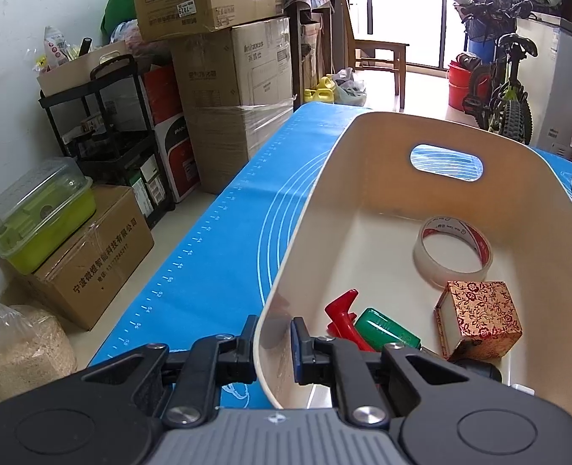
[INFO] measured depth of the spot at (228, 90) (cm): 85.3
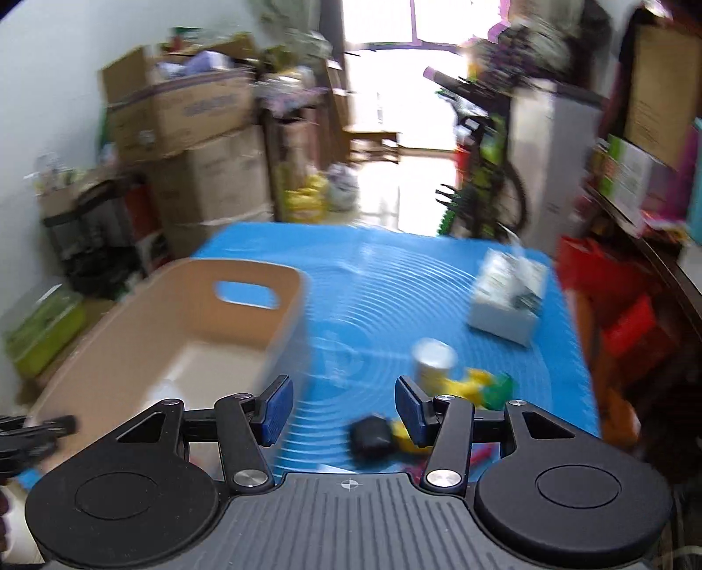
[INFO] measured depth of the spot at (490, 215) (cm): 85.6
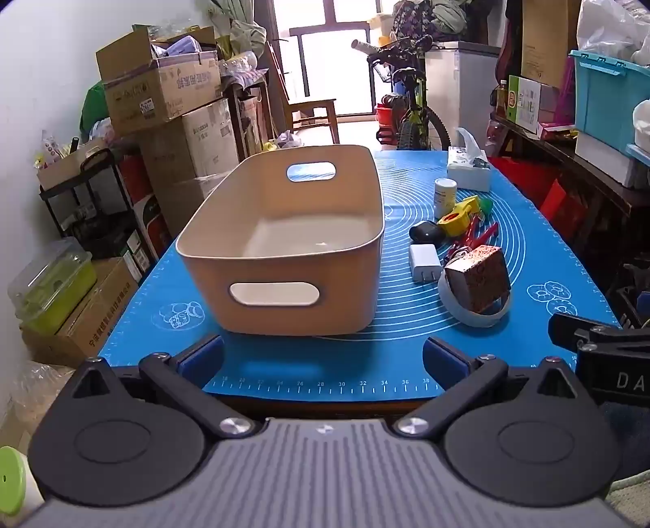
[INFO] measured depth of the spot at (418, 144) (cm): 83.7
